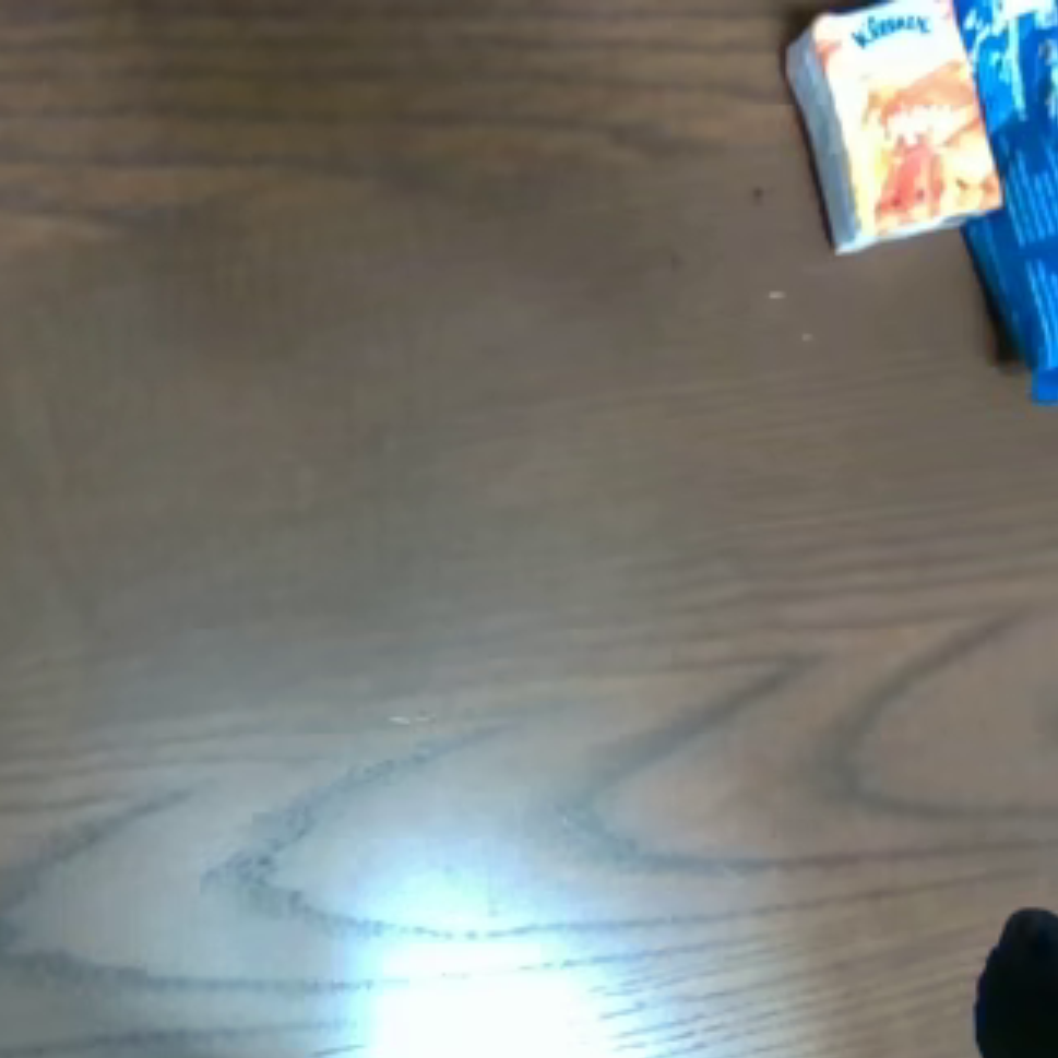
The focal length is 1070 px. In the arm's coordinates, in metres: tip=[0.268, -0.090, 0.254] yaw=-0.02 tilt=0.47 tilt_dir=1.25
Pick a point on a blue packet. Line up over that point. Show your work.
Blue packet: at (1056, 247)
Where the gripper would land: (346, 684)
Error right in the picture ≈ 0.232 m
Error up in the picture ≈ 0.149 m
Picture right, in the arm's axes = (cos(yaw), sin(yaw)) = (cos(-0.02), sin(-0.02)) = (1.000, -0.020)
Picture up, in the arm's axes = (-sin(yaw), cos(yaw)) = (0.020, 1.000)
Move = error right × picture right + error up × picture up = 0.232 × (1.000, -0.020) + 0.149 × (0.020, 1.000) = (0.235, 0.144) m
Target = tip + move = (0.268, -0.090) + (0.235, 0.144) = (0.503, 0.054) m
Distance to move = √(0.235² + 0.144²) = 0.276 m
Already lined up (within 0.02 m)? 0.276 ≥ 0.02, so no
